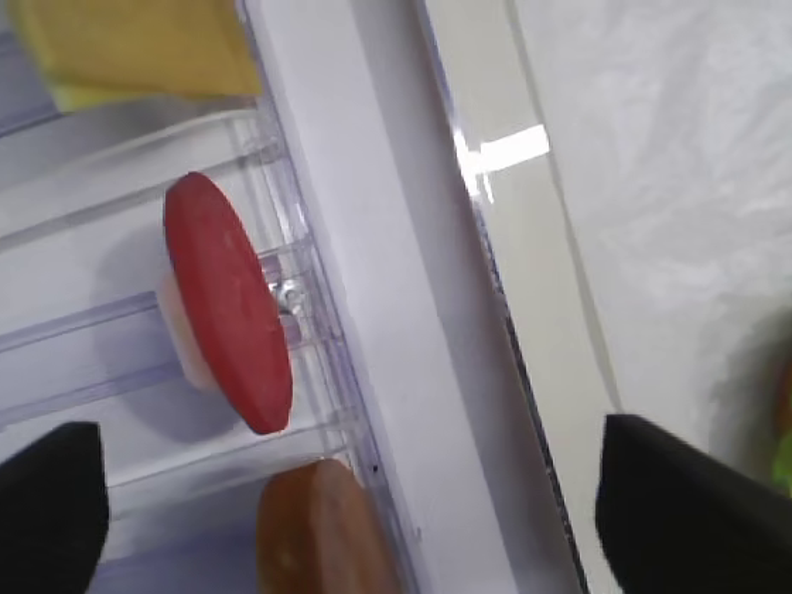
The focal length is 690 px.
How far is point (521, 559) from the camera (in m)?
0.264
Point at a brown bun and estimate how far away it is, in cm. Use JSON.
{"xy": [325, 581], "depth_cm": 17.8}
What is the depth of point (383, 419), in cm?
26.5
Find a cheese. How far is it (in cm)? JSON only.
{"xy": [127, 48], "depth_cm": 19.7}
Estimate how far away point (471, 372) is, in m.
0.260
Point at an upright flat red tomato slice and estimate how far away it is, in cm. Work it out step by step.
Location: (226, 321)
Edges: (179, 179), (280, 431)
Apparent size = √((280 - 179)² + (431 - 179)²) = 271 px
Actual size ≈ 8.1 cm
Distance = focal length · actual size / apparent size = 690 · 8.1 / 271 = 20.6 cm
